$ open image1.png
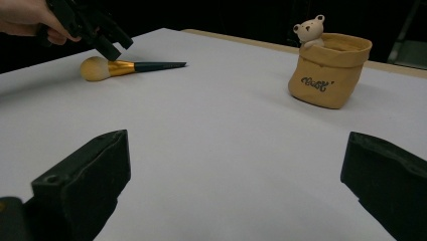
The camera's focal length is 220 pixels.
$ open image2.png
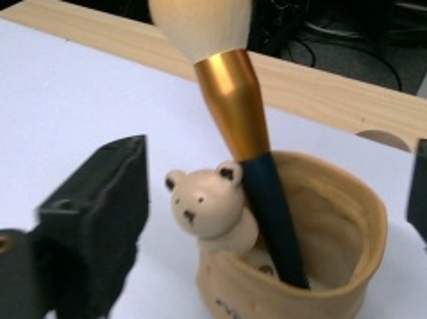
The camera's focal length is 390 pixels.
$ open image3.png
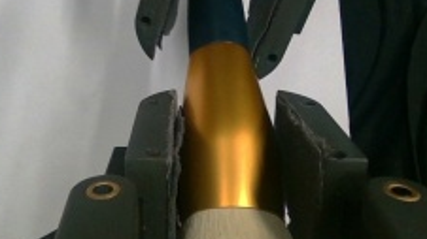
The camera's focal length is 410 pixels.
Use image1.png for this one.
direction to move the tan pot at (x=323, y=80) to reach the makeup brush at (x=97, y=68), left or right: left
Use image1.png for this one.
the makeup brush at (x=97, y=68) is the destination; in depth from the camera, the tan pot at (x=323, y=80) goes farther
